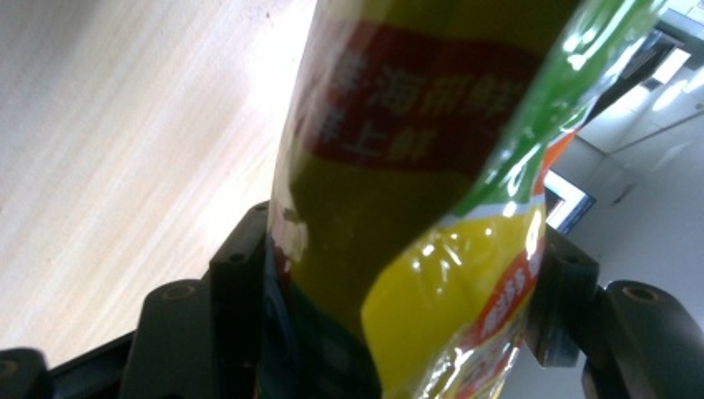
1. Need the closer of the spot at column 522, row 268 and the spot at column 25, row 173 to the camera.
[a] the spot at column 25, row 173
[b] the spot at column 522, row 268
b
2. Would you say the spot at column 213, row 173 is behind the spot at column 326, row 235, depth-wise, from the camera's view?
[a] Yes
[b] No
a
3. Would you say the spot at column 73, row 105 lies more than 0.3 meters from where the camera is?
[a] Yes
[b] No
b
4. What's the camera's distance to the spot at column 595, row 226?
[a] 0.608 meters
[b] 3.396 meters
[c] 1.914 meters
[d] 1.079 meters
b
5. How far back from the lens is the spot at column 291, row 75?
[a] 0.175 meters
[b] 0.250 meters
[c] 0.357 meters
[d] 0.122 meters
b
